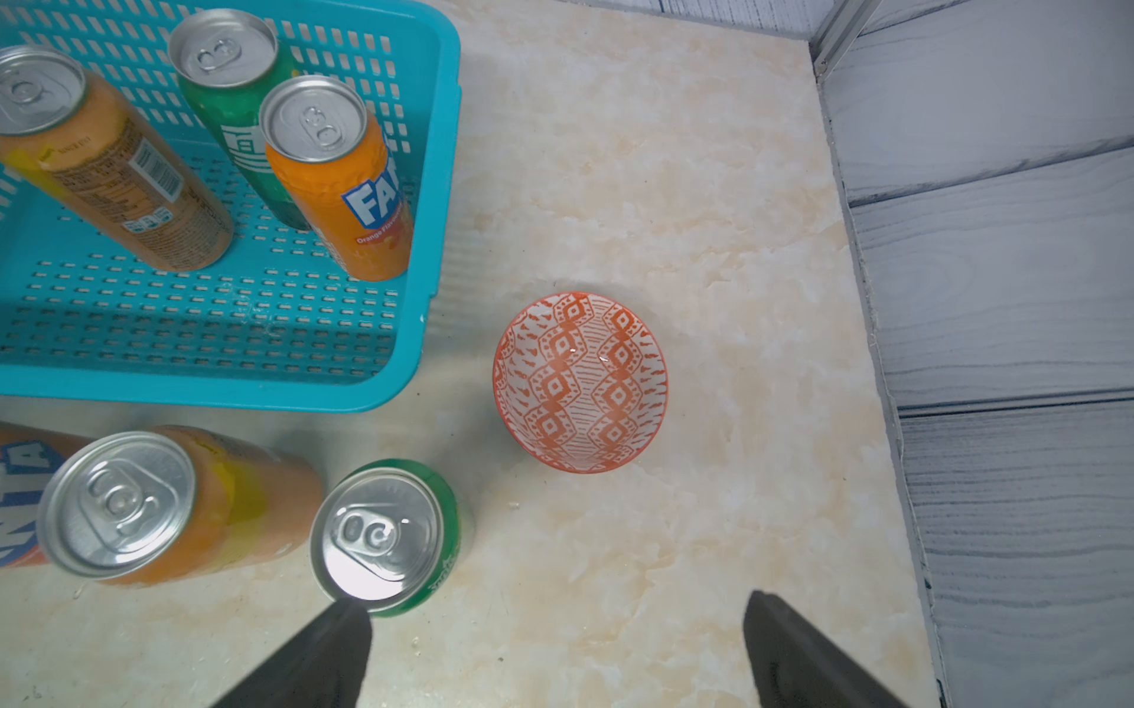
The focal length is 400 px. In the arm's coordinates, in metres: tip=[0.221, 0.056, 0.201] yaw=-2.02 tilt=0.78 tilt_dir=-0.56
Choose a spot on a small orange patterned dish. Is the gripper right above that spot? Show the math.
Small orange patterned dish: at (580, 379)
Spot straight below the gripper: (530, 543)
Gap right in the image ≈ 0.033 m
Gap up in the image ≈ 0.110 m
Image right, in the arm's axes = (cos(yaw), sin(yaw)) = (cos(-2.02), sin(-2.02)) = (-0.434, -0.901)
Image up, in the arm's axes = (-sin(yaw), cos(yaw)) = (0.901, -0.434)
Move = gap right × image right + gap up × image up = 0.033 × (-0.434, -0.901) + 0.110 × (0.901, -0.434) = (0.085, -0.077) m
New position = tip + move = (0.221, 0.056) + (0.085, -0.077) = (0.306, -0.021) m
Length of the move = √(0.085² + (-0.077)²) = 0.115 m
Lined up (within 0.02 m)? 0.115 ≥ 0.02, so no
